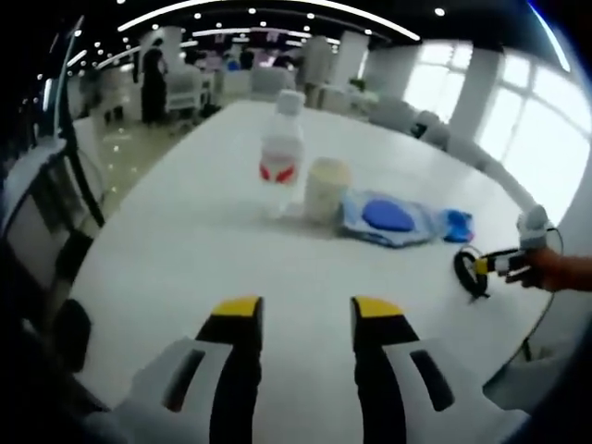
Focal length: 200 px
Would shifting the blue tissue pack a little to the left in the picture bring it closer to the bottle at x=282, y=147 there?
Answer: yes
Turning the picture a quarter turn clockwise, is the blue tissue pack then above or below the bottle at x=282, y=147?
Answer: below
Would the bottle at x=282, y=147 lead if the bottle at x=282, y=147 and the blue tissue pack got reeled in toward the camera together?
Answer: yes
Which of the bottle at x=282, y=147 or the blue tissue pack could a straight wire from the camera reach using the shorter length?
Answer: the bottle
